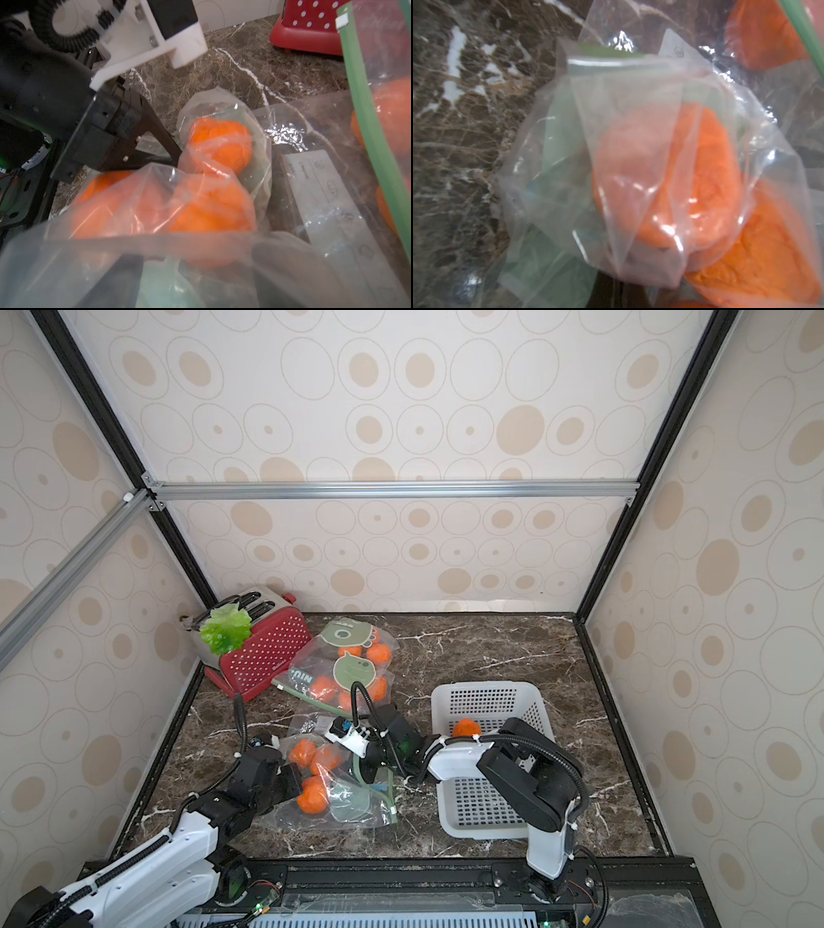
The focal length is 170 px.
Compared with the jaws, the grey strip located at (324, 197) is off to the right.
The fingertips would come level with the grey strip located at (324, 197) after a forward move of 72 millimeters.
